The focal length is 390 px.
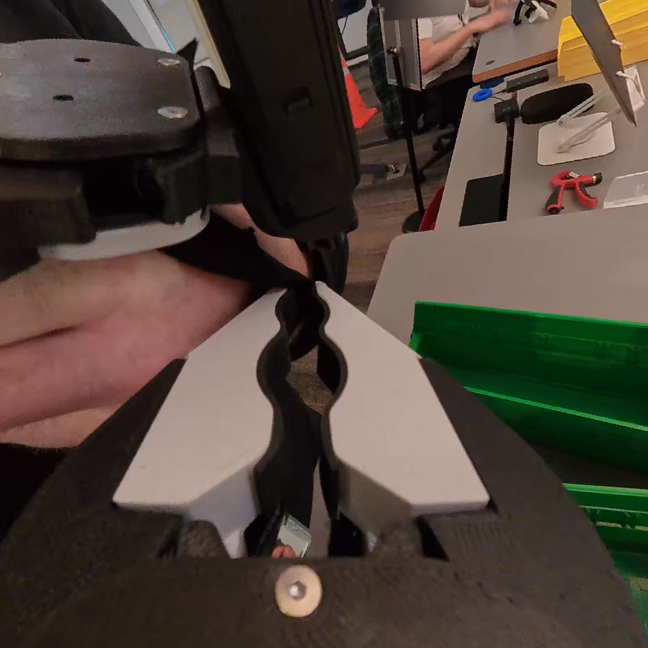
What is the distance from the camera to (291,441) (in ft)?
1.40

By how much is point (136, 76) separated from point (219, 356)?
6.8 cm

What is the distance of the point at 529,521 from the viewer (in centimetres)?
6.3

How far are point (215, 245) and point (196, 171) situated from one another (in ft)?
0.13

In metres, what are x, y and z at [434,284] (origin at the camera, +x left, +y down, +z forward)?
(-0.170, -0.063, 0.625)

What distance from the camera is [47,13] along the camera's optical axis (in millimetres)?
220

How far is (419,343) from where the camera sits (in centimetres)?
49.6

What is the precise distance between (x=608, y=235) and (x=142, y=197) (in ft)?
2.16

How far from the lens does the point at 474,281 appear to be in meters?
0.60

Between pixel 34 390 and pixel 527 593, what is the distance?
111 millimetres

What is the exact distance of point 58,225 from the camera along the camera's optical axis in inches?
2.41

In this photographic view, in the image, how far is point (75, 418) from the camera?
4.25 inches

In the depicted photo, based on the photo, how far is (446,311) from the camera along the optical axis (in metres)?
0.45

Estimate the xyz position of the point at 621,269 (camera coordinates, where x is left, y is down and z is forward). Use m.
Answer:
(-0.377, -0.070, 0.519)

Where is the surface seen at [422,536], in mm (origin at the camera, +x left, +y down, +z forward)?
(-15, 33, 61)

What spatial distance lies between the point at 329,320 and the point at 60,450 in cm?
16.5

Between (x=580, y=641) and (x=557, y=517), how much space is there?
1.7 cm

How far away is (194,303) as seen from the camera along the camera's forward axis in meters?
0.11
